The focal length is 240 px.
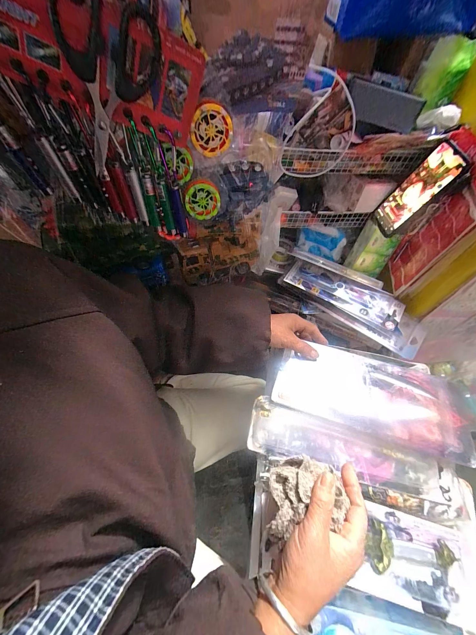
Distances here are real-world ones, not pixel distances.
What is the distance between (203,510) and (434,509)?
63.8 centimetres

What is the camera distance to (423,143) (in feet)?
1.38

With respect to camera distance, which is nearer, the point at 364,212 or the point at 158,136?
the point at 158,136

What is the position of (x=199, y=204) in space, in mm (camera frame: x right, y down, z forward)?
(-46, -136, 290)

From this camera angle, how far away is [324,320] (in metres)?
0.58

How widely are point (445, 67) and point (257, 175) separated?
0.37 meters

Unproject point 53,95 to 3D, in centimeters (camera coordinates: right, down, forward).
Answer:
(-14.2, -17.1, 18.6)

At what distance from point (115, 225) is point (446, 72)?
566mm

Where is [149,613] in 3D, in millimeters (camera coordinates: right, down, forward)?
(-91, 305, 248)

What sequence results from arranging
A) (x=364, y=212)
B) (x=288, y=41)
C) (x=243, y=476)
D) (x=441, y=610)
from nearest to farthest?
(x=288, y=41) → (x=441, y=610) → (x=364, y=212) → (x=243, y=476)

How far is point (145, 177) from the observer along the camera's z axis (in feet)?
0.82

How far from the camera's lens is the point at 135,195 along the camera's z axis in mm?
261

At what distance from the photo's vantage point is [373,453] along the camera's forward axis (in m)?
0.35

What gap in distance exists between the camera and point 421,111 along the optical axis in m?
0.41

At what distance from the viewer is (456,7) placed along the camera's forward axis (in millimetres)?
356

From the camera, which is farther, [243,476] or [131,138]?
[243,476]

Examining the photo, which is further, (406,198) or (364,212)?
(364,212)

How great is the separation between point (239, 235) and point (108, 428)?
0.34 meters

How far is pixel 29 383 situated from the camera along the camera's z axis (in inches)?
6.34

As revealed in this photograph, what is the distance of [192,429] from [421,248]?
578mm

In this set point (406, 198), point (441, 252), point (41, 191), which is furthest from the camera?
point (406, 198)

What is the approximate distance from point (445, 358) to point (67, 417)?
33.20 inches

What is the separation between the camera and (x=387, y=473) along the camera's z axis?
0.34 m
